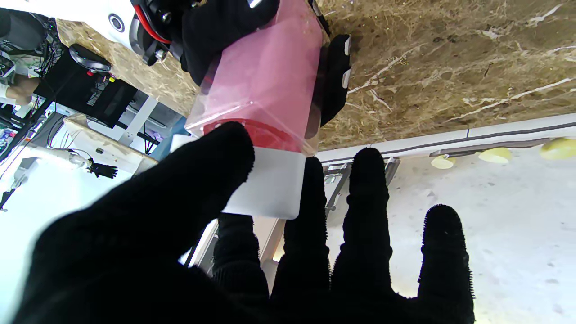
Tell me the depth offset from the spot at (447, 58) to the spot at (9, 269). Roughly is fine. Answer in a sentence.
The front-to-back separation from the spot at (447, 58) back to the spot at (9, 269) is 205 cm.
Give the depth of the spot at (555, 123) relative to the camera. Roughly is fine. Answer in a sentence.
The range from the camera to the spot at (555, 123) is 39 cm.
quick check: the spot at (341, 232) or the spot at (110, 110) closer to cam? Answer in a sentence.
Of the spot at (341, 232) and the spot at (110, 110), the one in front from the camera's view is the spot at (341, 232).
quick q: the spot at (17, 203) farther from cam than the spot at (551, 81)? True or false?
true
